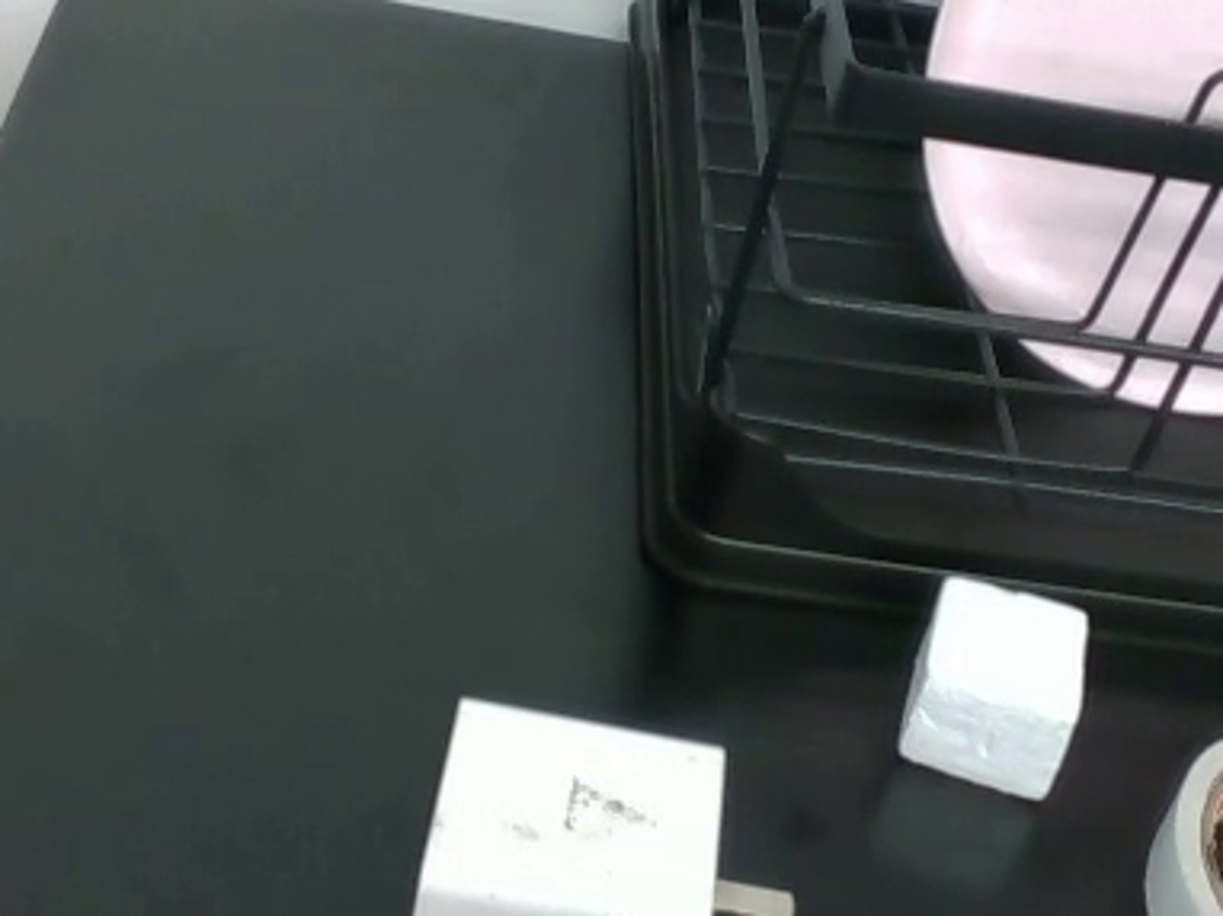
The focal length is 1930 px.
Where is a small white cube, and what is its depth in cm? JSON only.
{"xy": [994, 687], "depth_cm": 41.4}
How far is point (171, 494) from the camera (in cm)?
44.8
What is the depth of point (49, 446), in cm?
45.2
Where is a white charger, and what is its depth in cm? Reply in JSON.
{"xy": [577, 856], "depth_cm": 35.8}
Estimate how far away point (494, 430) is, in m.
0.49
